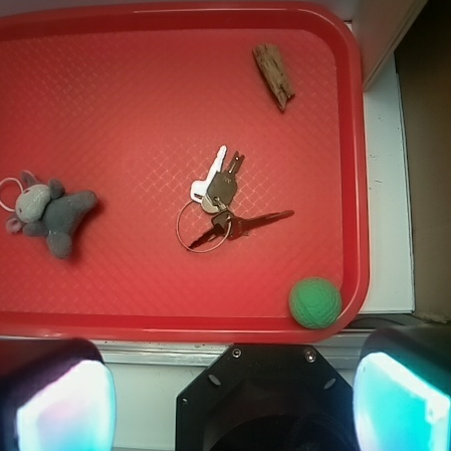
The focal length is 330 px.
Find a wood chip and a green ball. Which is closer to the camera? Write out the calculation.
Wood chip: pixel (272, 75), depth ≈ 30.6 cm
Green ball: pixel (315, 300), depth ≈ 26.2 cm
Depths: 26.2 < 30.6
Closer to the camera: green ball
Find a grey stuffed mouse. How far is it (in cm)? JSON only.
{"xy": [45, 209], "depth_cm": 28.1}
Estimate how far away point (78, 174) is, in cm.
31.3
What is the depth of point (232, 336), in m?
0.288
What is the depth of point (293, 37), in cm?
32.1
